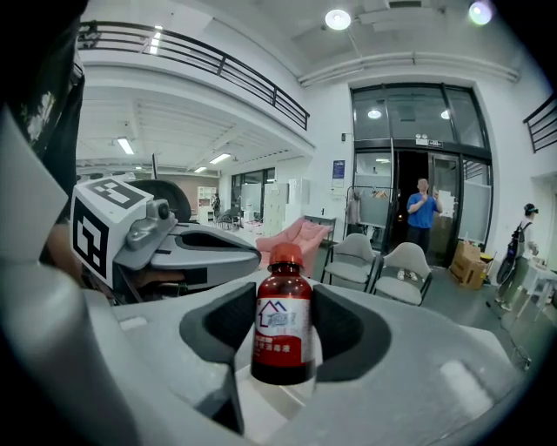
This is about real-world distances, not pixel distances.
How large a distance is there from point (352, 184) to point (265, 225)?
9.115 feet

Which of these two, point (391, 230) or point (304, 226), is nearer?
point (304, 226)

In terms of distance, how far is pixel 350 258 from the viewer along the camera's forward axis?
216.1cm

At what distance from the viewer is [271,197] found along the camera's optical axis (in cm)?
387.6

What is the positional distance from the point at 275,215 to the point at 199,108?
3065 mm

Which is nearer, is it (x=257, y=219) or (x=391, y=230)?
(x=391, y=230)

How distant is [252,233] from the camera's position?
4406 mm

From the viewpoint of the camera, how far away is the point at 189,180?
5.050 m

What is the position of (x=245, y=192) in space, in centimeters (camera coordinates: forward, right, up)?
(546.8, -161.8, 113.5)

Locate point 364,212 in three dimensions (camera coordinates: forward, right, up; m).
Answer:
(2.913, 1.975, 0.153)

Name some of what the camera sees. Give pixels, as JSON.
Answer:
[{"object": "small bottle", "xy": [283, 331]}]

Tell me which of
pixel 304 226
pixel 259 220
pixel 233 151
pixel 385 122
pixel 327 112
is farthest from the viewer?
pixel 259 220

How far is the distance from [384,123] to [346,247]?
3.296 meters

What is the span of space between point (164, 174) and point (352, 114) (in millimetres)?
7118

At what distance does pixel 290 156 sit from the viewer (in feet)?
12.192

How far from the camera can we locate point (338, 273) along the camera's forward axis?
1222 mm

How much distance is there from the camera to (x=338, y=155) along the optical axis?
2.913 metres

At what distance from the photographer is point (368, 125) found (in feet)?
8.356
